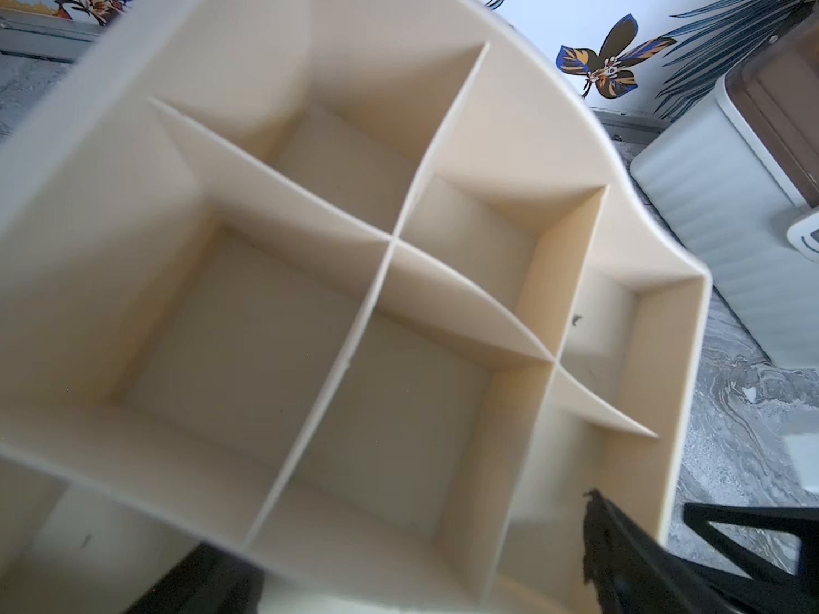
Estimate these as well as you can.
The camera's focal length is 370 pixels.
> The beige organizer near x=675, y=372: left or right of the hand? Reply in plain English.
To line up with the beige organizer near x=675, y=372, the gripper must shift right.
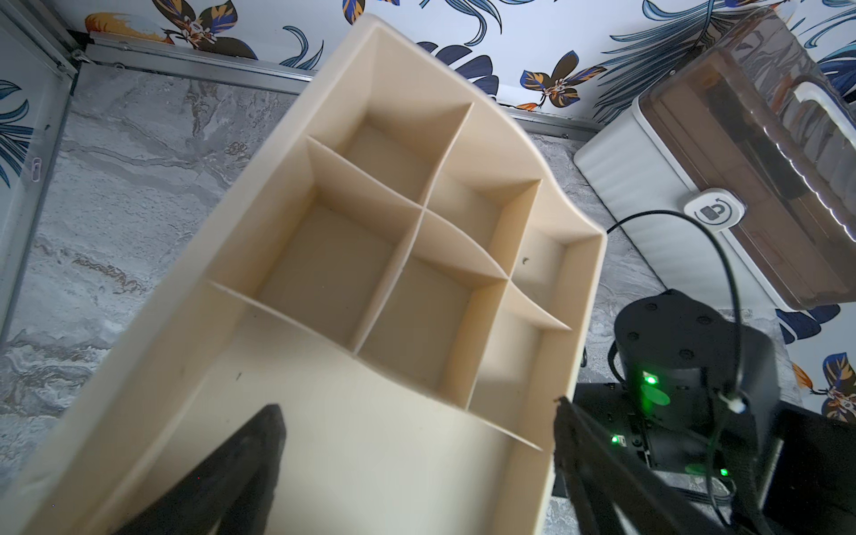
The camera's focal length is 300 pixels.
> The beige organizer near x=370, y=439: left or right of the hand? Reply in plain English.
To line up with the beige organizer near x=370, y=439, the gripper must shift left.
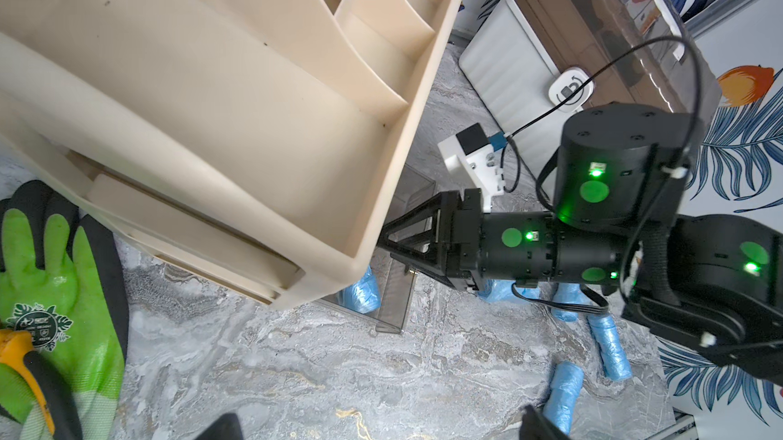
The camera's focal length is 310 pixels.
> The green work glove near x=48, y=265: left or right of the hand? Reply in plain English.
To line up with the green work glove near x=48, y=265, the gripper must shift left.
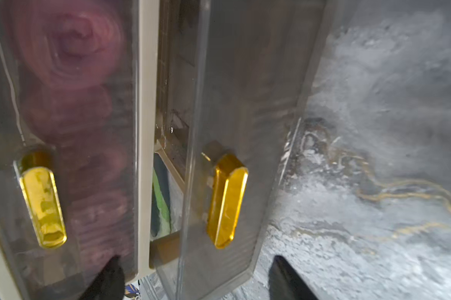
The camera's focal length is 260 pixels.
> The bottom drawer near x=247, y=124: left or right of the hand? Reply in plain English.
To line up with the bottom drawer near x=247, y=124, the gripper must shift right.
